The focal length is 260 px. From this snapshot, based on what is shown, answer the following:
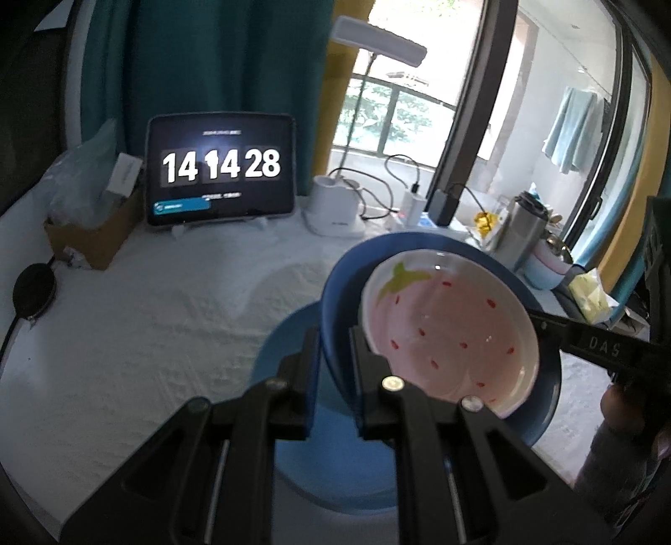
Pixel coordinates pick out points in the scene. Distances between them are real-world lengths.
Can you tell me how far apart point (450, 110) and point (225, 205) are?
2.168 meters

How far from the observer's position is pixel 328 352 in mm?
109

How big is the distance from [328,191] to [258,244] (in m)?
0.145

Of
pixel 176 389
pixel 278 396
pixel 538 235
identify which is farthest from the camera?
pixel 538 235

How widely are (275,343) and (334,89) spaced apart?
39.0cm

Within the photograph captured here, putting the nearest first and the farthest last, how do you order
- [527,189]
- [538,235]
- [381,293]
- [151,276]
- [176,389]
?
[381,293] < [176,389] < [151,276] < [538,235] < [527,189]

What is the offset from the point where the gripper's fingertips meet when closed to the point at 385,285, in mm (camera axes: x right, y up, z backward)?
(33, 25, -29)

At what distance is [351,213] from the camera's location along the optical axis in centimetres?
44.3

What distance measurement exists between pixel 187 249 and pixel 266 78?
29.3cm

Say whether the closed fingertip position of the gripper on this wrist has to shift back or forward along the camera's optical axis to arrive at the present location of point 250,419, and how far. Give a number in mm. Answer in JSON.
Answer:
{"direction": "back", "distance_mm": 70}

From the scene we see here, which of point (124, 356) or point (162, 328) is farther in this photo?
point (162, 328)

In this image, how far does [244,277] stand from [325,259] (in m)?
0.121

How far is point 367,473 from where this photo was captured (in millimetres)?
145

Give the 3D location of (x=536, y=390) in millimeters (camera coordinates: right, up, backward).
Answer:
(122, -72, -106)

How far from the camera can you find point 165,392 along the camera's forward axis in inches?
6.82

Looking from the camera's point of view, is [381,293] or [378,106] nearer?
[381,293]

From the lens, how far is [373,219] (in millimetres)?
494

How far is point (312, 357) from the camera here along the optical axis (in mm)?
93

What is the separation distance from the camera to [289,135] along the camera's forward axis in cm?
38.4

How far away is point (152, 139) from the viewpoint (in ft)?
0.906

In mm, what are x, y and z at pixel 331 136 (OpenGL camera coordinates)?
(-5, 242, -417)

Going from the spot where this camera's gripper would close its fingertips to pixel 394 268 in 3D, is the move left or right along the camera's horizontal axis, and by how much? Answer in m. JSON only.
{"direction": "right", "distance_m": 0.039}

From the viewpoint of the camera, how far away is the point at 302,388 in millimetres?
75

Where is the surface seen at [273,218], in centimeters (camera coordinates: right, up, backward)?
(-10.1, 8.8, -41.8)

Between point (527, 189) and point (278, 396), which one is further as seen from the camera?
point (527, 189)

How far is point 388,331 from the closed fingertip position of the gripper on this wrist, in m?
0.052

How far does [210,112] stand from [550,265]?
67.3 cm
